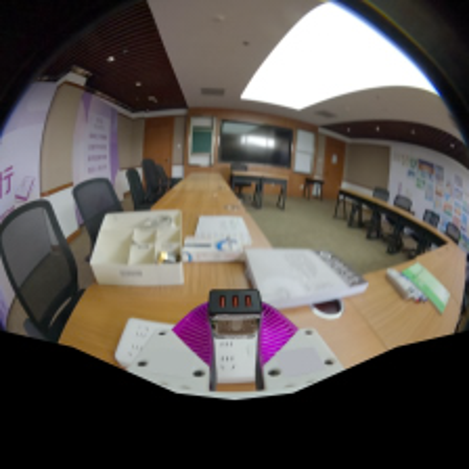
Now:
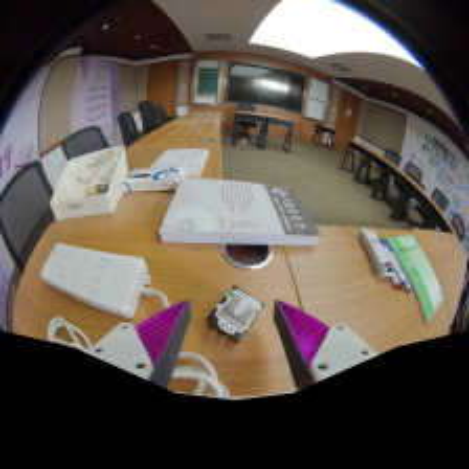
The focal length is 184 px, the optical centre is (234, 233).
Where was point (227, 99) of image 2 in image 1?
[220, 159]
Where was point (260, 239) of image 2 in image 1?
[336, 295]
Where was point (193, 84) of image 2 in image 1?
[188, 143]
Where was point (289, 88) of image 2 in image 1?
[276, 144]
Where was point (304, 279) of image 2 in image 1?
[368, 314]
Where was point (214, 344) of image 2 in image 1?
hidden
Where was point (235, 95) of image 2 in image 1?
[227, 154]
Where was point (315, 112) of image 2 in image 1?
[303, 165]
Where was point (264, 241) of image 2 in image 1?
[338, 296]
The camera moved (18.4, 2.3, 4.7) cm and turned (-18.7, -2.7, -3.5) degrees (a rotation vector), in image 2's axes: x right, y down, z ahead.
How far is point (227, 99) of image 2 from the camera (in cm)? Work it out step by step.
In image 1: (220, 159)
Lens distortion: too large to triangulate
Depth ≈ 394.8 cm
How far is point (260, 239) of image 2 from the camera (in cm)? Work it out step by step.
In image 1: (336, 295)
Lens distortion: too large to triangulate
Depth ≈ 30.7 cm
